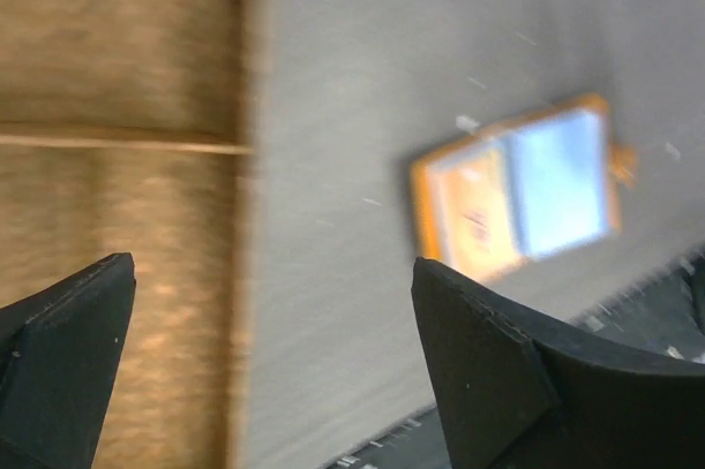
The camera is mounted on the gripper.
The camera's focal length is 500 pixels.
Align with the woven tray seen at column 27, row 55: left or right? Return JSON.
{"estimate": "left"}

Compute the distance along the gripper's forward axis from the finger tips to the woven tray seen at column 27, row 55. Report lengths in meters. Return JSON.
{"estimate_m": 0.143}

